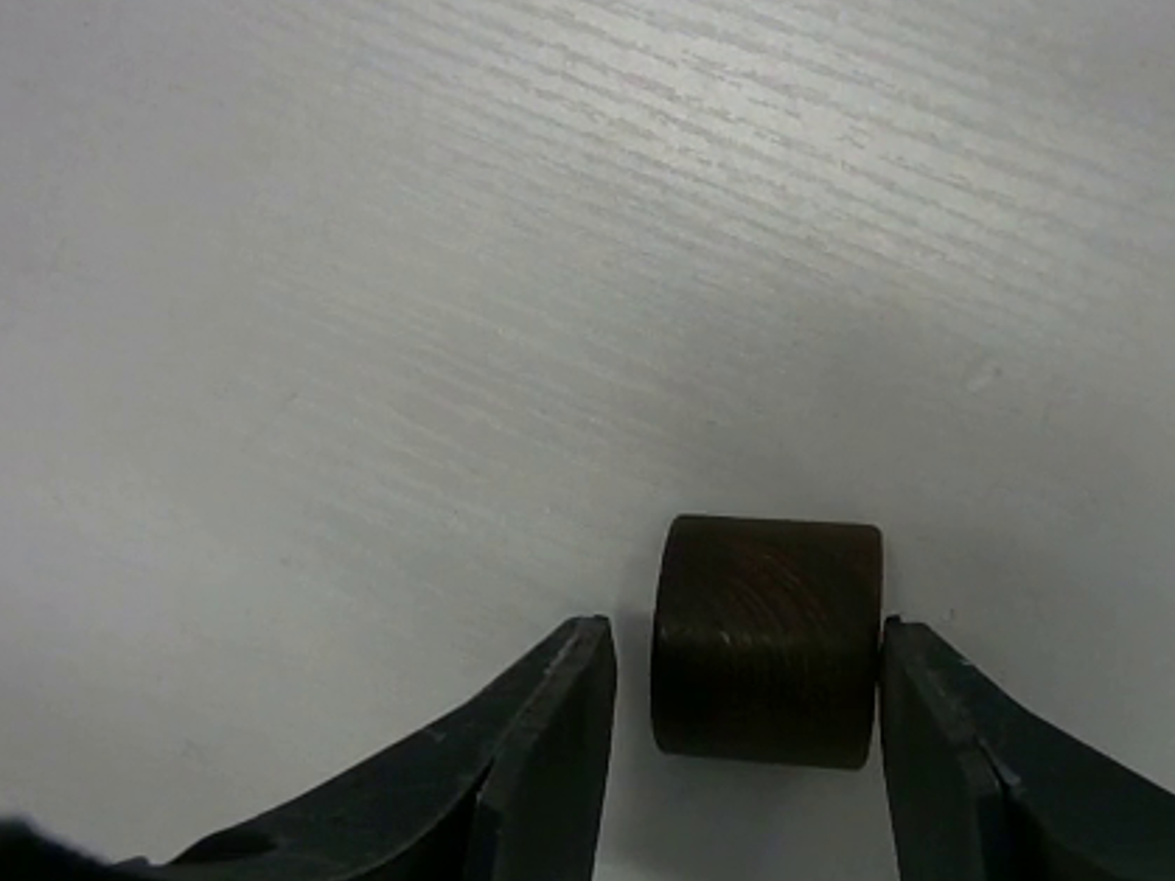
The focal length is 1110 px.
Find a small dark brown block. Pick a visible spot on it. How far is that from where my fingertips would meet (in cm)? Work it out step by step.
Where the fingertips would meet: pixel (741, 646), depth: about 14.9 cm
Small dark brown block: pixel (766, 638), depth: about 14.4 cm
Ahead = object depth - fingertip depth = 14.4 - 14.9 = -0.5 cm
Right of the fingertips: about 0.3 cm
Down from the fingertips: about -0.2 cm
Total distance = sqrt(ahead^2 + right^2 + down^2) = sqrt((-0.5)^2 + 0.3^2 + (-0.2)^2) = 0.6 cm
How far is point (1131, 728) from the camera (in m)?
0.159
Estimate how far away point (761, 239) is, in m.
0.152
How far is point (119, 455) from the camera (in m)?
0.164
